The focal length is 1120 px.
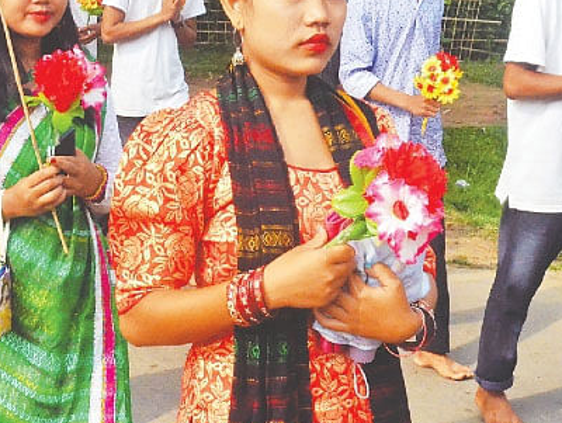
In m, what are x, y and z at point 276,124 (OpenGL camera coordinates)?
(-0.01, 0.16, -2.05)

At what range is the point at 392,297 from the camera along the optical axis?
72.8 inches

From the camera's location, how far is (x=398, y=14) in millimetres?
5119

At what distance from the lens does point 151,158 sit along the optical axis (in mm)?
1948

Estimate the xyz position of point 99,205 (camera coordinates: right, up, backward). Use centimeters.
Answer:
(-50, 2, -307)

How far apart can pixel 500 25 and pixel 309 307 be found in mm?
19139

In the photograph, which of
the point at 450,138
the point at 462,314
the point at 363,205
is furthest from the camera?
the point at 450,138

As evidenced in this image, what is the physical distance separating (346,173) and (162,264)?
37 centimetres

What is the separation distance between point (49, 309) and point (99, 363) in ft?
0.76

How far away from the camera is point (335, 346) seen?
6.58ft

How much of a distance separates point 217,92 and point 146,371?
10.7ft

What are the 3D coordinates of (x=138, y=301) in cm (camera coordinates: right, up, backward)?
(-25, -16, -197)

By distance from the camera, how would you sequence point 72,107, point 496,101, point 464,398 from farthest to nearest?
point 496,101 → point 464,398 → point 72,107

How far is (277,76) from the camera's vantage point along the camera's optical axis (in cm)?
206

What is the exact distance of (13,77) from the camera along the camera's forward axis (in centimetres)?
295

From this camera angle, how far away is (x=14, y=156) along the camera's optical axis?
294 centimetres

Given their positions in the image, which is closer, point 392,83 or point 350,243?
point 350,243

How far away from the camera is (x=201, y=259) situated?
202cm

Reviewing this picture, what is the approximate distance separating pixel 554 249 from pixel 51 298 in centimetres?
225

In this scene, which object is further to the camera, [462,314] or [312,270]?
[462,314]

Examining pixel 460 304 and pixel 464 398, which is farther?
pixel 460 304

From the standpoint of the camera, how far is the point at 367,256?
6.17 ft

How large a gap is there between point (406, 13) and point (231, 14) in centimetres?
321
